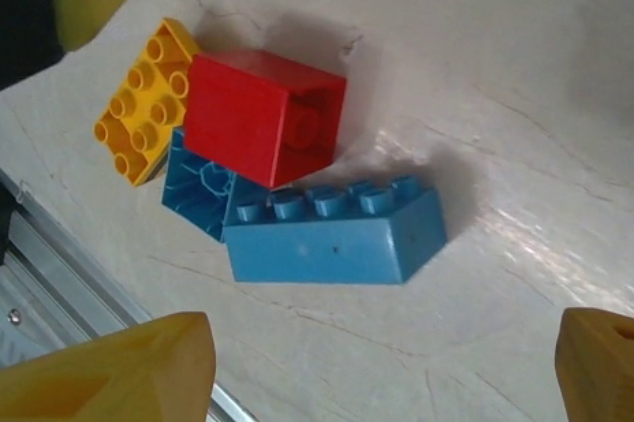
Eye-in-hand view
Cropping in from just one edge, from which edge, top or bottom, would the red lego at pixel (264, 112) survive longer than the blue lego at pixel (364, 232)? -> bottom
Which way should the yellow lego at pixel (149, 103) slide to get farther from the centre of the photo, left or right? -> left
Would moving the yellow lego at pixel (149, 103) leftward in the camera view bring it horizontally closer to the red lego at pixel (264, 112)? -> no
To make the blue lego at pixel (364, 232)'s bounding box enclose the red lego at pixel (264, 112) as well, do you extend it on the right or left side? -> left
